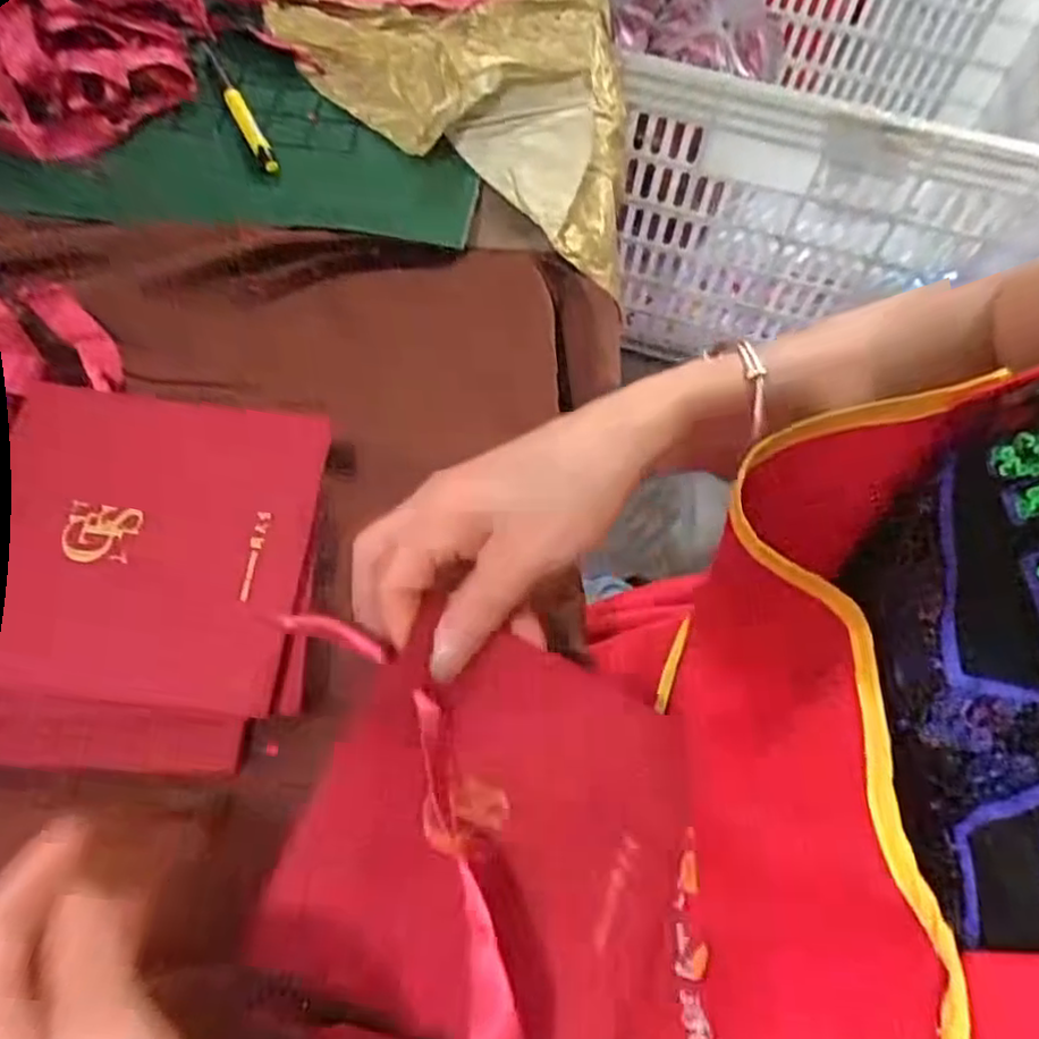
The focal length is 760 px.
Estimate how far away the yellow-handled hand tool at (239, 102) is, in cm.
47.8
